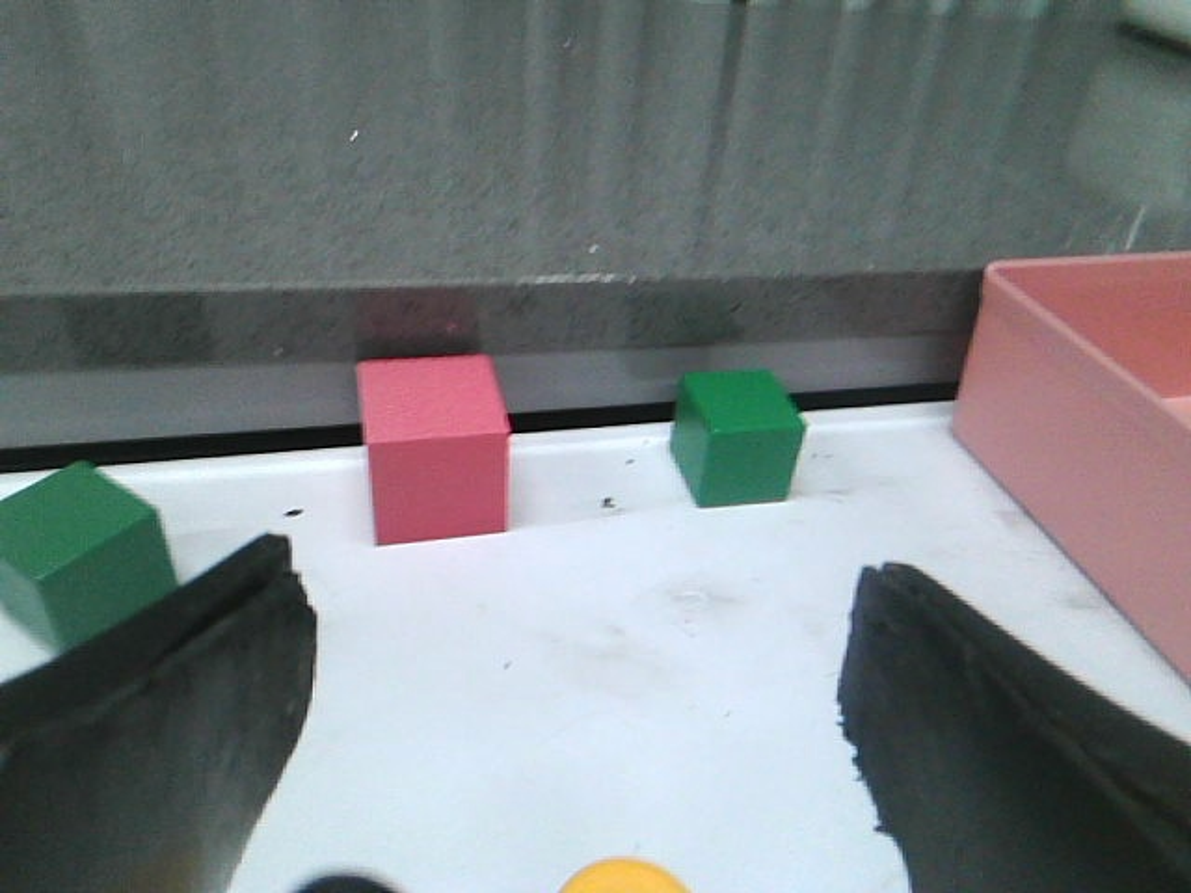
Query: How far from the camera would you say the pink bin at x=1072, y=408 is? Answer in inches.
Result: 16.7 inches
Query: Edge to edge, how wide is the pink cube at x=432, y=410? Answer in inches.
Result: 2.2 inches
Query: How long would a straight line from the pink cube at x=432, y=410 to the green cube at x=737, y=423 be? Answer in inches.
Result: 5.6 inches
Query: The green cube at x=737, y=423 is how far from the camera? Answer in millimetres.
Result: 428 millimetres
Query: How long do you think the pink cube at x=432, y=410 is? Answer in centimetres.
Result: 8.2 centimetres
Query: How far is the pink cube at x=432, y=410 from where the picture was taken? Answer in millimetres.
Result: 393 millimetres
